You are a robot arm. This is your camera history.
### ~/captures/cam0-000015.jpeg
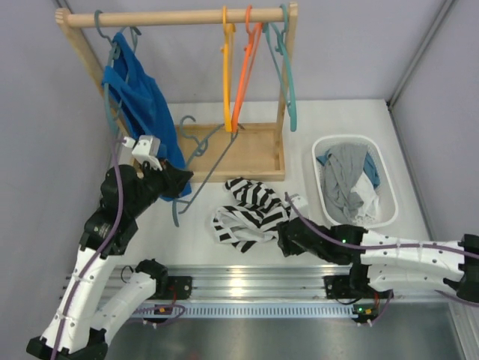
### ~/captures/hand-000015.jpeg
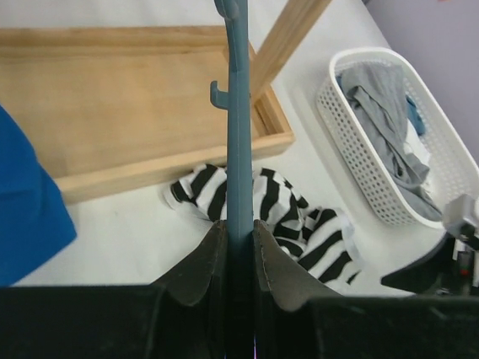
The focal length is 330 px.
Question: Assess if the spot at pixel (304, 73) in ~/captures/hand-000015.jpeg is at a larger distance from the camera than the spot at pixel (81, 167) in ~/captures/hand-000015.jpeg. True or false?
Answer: True

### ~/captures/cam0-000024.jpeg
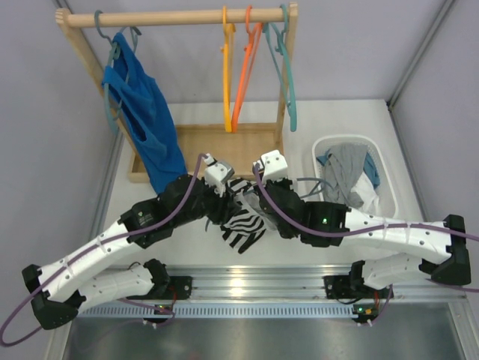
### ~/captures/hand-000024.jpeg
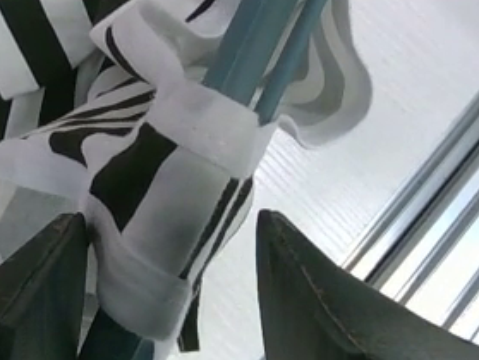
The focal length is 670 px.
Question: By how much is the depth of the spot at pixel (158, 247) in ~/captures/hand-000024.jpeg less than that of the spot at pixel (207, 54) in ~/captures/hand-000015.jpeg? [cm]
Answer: 46.2 cm

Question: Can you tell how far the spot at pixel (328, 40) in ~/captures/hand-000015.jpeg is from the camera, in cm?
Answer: Approx. 75.3 cm

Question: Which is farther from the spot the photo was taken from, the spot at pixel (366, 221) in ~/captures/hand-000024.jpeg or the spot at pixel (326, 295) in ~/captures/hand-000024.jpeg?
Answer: The spot at pixel (366, 221) in ~/captures/hand-000024.jpeg

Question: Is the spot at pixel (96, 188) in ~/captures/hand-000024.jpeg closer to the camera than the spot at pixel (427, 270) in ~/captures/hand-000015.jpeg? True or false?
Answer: True

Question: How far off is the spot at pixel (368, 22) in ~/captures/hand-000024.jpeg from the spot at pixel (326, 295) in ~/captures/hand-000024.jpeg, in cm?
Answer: Approx. 36.9 cm

